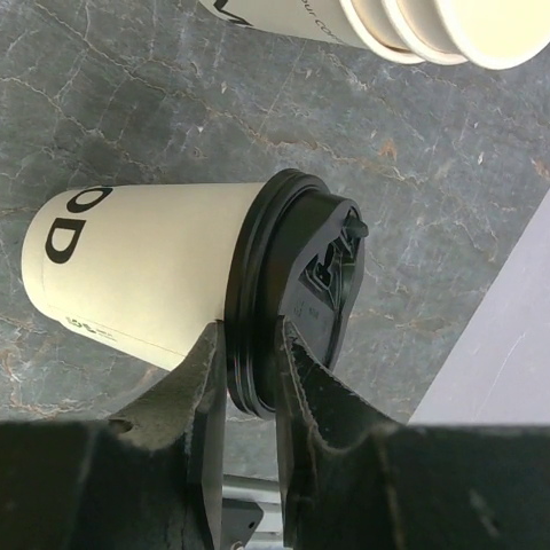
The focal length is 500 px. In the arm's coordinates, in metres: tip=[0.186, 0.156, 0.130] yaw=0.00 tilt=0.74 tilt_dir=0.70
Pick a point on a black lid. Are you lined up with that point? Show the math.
Black lid: at (297, 258)
Going straight down, the gripper lands at: (251, 332)
Error right in the image ~ 0.016 m
Error up in the image ~ 0.020 m
Image right, in the arm's axes = (cos(yaw), sin(yaw)) = (cos(0.00), sin(0.00)) = (1.000, 0.000)
Image up, in the arm's axes = (-sin(yaw), cos(yaw)) = (0.000, 1.000)
Move = error right * image right + error up * image up = 0.016 * (1.000, 0.000) + 0.020 * (0.000, 1.000) = (0.016, 0.020) m
Target = tip + move = (0.186, 0.156) + (0.016, 0.020) = (0.202, 0.176) m
Length of the move = sqrt(0.016**2 + 0.020**2) = 0.026 m
Lined up (within 0.02 m)? 0.026 >= 0.02, so no
